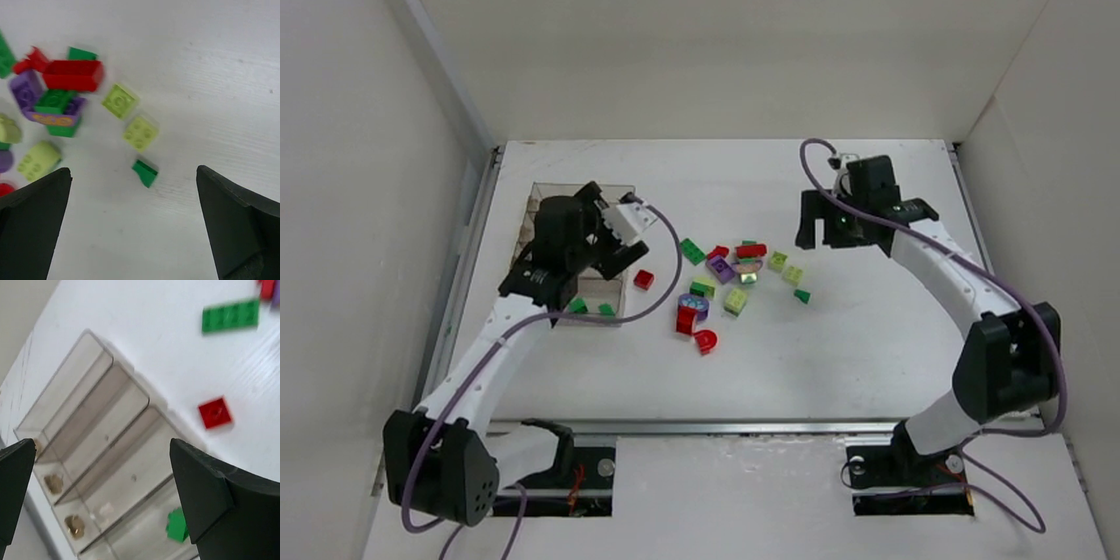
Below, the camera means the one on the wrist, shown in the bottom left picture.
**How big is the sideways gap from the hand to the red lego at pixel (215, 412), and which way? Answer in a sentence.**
Measured left/right from the fingertips, the red lego at pixel (215, 412) sits 13.1 cm right.

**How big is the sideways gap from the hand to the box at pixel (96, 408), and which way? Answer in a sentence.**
Measured left/right from the fingertips, the box at pixel (96, 408) sits 1.7 cm left.

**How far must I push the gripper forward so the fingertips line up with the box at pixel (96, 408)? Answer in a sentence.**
The approach depth from the fingertips to the box at pixel (96, 408) is about 18.7 cm.

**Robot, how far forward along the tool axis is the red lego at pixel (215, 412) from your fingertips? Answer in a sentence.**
Along the gripper's pointing direction, the red lego at pixel (215, 412) lies ahead of the fingertips by 9.8 cm.

